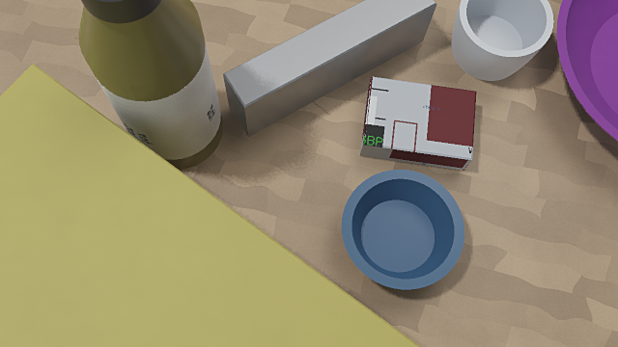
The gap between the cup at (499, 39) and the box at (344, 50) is 0.5 in.
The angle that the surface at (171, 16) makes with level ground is 68 deg.
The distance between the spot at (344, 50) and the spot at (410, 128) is 2.1 in.
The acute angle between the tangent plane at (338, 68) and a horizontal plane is 90 deg.
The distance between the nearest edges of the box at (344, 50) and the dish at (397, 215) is 2.2 in.
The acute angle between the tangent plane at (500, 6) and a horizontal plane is 82 deg.
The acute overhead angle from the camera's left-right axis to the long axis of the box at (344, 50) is 32 deg.
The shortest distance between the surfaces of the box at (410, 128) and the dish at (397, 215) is 0.5 in.
